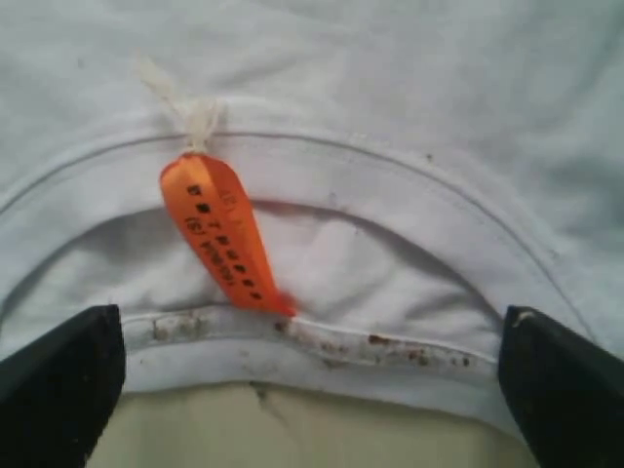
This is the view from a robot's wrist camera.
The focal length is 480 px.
State the distance between the gripper fingertips and the T-shirt at <423, 148>.
around 2.2 in
